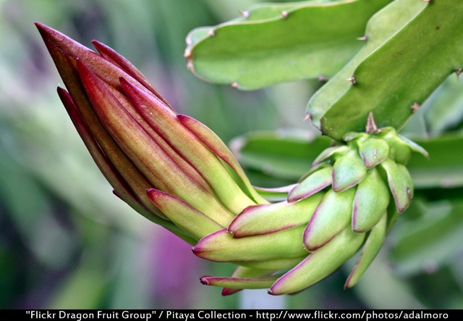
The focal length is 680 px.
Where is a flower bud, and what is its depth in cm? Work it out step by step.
Pixel: (323, 217)
Edge pixels: (208, 284), (421, 149)
Size in the image = √((421 - 208)² + (284 - 149)²) = 252 px
True size ≈ 13.0 cm
Distance from the camera = focal length · true size / size in the image = 680 · 13.0 / 252 = 35.1 cm
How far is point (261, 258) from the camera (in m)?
0.34
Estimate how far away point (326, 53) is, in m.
0.44
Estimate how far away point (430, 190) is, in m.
0.51
